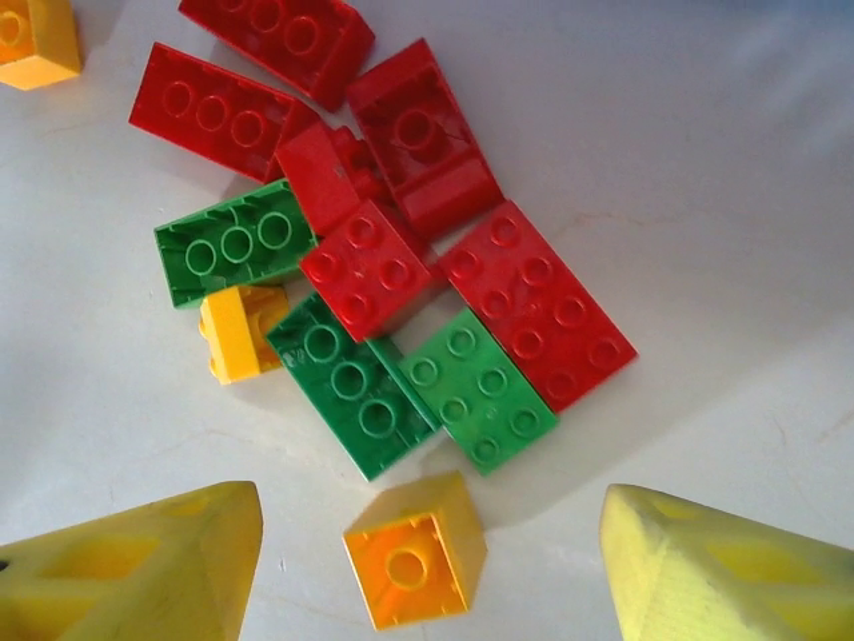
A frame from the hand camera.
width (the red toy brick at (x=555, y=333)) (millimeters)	31
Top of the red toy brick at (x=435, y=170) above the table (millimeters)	23
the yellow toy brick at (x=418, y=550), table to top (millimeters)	43
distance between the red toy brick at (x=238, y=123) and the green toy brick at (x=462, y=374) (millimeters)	119
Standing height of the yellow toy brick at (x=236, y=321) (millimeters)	32
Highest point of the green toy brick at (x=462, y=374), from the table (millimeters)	23
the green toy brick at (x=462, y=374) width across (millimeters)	29
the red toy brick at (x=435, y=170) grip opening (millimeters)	30
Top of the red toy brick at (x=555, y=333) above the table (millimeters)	23
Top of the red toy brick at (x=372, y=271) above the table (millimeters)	42
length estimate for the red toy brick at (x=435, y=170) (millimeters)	59
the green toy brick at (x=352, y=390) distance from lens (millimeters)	182
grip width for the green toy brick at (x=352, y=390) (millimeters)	27
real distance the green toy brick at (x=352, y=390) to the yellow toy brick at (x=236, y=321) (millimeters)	46
